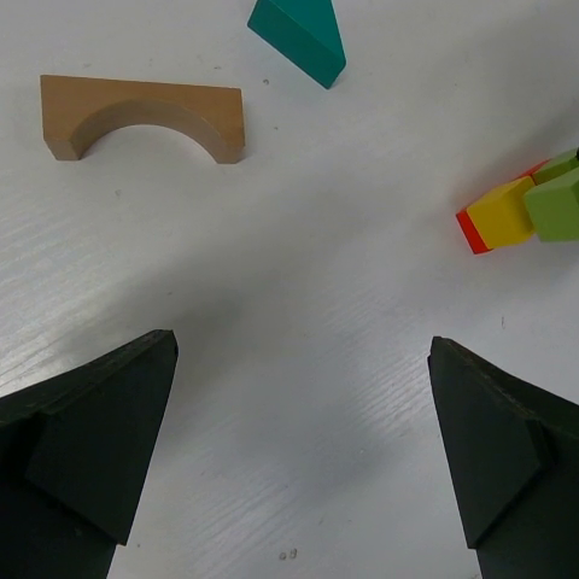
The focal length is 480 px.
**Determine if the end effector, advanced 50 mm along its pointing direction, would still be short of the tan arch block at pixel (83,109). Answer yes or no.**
yes

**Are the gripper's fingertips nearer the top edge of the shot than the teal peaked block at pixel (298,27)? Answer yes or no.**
no

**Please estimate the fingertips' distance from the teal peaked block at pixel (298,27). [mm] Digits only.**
148

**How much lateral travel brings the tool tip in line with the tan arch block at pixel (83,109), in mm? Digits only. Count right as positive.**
-83

